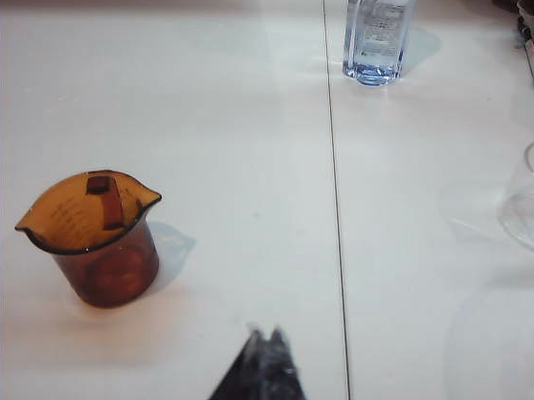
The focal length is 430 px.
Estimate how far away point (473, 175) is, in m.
0.350
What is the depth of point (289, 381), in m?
0.080
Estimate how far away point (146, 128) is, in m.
0.379
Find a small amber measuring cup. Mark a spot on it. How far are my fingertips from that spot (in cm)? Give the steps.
Where the fingertips would meet: pixel (268, 338), depth ≈ 9.6 cm
Small amber measuring cup: pixel (87, 220), depth ≈ 26.6 cm
Ahead = object depth - fingertip depth = 26.6 - 9.6 = 17.0 cm
Right of the fingertips ≈ -12.6 cm
Down from the fingertips ≈ -0.6 cm
Total distance = sqrt(ahead^2 + right^2 + down^2) = sqrt(17.0^2 + (-12.6)^2 + (-0.6)^2) = 21.2 cm
